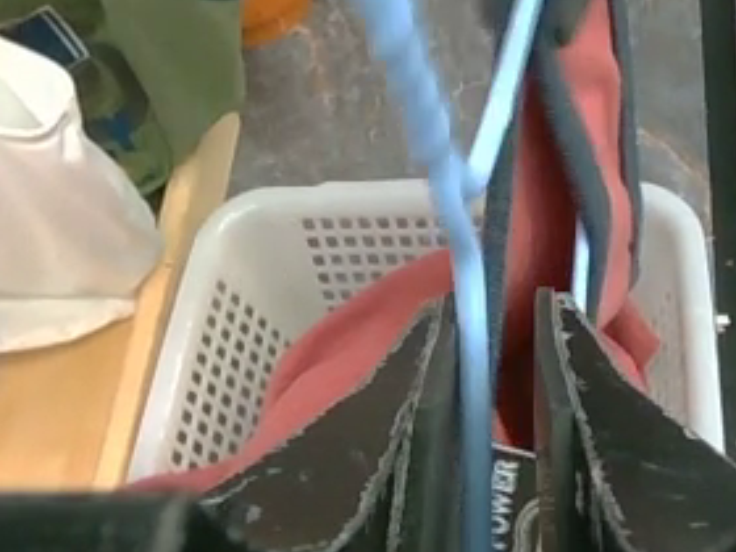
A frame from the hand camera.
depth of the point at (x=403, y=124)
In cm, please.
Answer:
70.8 cm
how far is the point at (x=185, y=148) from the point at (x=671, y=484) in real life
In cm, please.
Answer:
56.8 cm
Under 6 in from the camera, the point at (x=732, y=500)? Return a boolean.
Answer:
true
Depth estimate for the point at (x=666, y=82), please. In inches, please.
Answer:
26.9 in
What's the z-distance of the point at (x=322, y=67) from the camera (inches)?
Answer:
29.7 in
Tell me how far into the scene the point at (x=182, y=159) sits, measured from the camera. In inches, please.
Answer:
24.8 in
